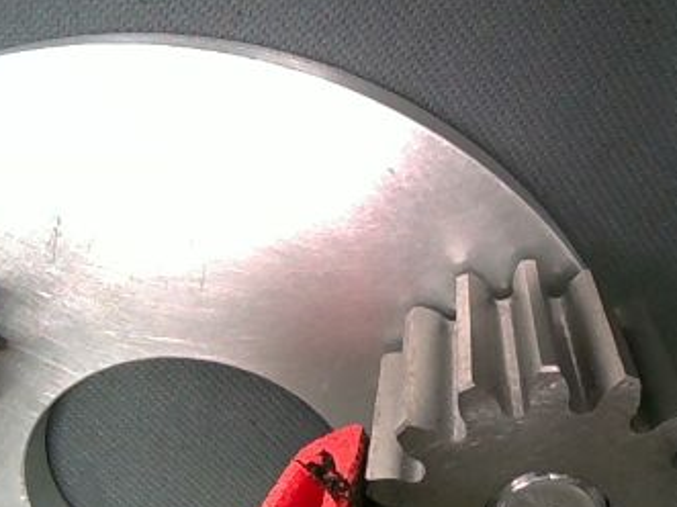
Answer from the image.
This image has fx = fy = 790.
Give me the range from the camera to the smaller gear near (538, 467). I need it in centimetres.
8.1 centimetres
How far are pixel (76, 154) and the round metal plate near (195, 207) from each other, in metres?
0.016 metres
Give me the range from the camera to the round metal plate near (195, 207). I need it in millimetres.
106 millimetres
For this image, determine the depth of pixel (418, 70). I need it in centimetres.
10.2 centimetres
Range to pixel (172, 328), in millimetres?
114 millimetres
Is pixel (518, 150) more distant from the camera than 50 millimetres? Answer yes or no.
yes
